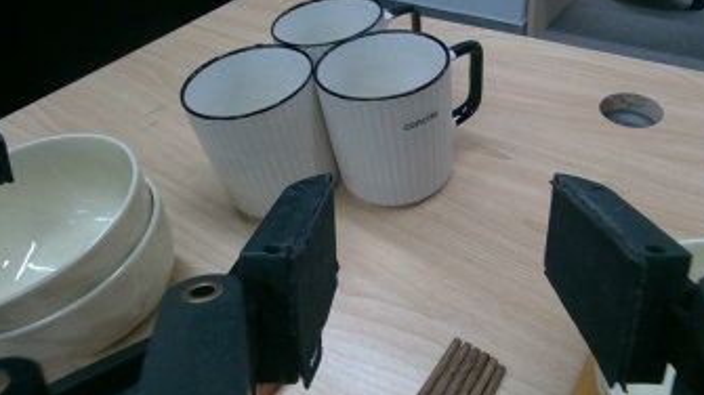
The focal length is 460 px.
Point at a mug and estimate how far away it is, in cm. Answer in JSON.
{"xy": [381, 72], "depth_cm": 32.8}
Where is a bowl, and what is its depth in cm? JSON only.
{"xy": [53, 225], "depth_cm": 28.1}
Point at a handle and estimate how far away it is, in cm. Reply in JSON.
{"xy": [469, 47], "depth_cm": 32.2}
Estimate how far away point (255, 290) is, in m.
0.071
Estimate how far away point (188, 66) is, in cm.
52.1
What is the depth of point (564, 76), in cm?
42.6
